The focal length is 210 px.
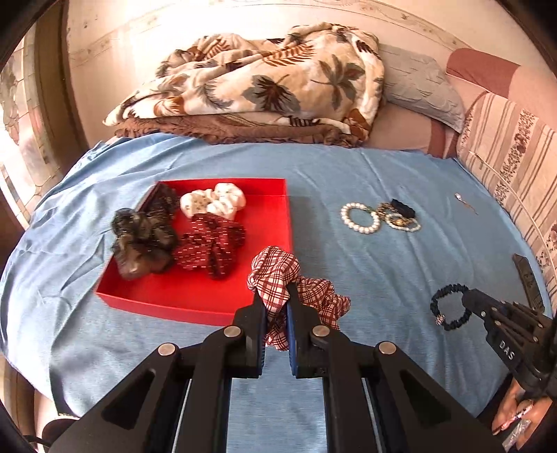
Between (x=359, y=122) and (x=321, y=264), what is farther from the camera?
(x=359, y=122)

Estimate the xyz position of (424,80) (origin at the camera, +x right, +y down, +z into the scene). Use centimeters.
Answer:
(47.6, -49.4, 42.7)

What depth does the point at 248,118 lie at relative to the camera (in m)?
0.506

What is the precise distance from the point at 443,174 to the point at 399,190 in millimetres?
256

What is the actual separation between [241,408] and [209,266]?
15.9 centimetres

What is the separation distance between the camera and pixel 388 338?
19.6 centimetres

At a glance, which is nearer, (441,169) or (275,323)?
(275,323)

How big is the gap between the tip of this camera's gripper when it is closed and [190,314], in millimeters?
114

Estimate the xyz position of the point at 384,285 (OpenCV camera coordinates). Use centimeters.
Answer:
(14.0, 6.7, 24.9)

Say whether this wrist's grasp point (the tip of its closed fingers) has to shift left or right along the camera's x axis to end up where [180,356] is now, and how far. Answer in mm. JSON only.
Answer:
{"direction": "left", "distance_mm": 37}

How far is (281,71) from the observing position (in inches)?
16.72

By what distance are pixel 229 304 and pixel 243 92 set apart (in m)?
0.482

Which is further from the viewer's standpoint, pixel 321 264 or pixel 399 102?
pixel 399 102

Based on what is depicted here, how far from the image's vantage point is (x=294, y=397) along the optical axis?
0.513 ft

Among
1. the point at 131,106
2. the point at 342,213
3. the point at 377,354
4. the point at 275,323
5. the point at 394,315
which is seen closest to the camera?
the point at 377,354

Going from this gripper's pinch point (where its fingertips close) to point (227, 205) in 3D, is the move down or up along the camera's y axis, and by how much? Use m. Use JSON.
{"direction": "up", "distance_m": 0.077}

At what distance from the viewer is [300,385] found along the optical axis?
165 mm

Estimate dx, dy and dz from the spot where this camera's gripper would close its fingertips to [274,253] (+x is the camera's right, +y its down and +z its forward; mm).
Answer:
(-1, -23, 4)

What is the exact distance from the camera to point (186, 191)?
1.174 ft

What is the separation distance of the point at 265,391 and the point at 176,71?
90.7 centimetres

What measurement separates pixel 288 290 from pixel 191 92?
592mm

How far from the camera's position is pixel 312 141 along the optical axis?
0.554 m

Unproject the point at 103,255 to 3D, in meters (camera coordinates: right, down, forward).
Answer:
(-0.279, 0.035, 0.259)

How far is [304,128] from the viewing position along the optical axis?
524 millimetres

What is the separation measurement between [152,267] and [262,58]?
0.617m

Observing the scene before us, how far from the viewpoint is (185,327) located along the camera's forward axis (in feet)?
0.667

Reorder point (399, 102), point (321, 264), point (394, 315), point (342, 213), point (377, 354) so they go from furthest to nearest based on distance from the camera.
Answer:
point (399, 102) → point (342, 213) → point (321, 264) → point (394, 315) → point (377, 354)
